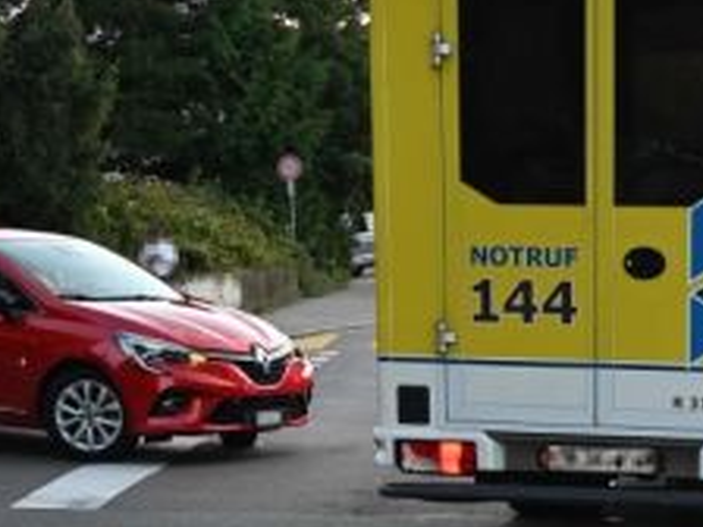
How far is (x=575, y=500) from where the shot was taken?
714cm

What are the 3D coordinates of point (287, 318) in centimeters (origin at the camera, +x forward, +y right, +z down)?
(2786, -108, 95)

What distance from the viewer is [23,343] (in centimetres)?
1136

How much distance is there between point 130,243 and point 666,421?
753 inches

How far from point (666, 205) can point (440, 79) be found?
1218 mm

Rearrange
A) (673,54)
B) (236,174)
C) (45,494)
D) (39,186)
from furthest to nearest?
(236,174), (39,186), (45,494), (673,54)

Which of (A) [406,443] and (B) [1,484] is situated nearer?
(A) [406,443]

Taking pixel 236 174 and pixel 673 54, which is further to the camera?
pixel 236 174

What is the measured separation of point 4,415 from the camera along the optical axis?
1156 centimetres

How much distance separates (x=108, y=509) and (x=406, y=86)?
3.45 meters

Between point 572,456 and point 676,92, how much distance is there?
1.77 meters

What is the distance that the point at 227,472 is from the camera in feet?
35.9

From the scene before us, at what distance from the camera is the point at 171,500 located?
9.77 metres

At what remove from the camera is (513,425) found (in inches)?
291

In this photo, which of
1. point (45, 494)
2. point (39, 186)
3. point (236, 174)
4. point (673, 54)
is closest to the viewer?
point (673, 54)

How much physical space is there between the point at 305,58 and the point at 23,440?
2205 centimetres

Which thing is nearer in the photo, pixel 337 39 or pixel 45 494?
pixel 45 494

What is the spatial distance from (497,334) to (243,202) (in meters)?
25.3

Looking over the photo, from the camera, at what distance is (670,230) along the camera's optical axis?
7.05 metres

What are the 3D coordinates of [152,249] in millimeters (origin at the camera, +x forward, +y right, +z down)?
(24095, -2894, -212)

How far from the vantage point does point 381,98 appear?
7.51 meters

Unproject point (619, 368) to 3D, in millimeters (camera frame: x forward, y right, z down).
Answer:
(7171, 1233, 488)

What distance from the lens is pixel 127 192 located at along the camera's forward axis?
27.3 meters
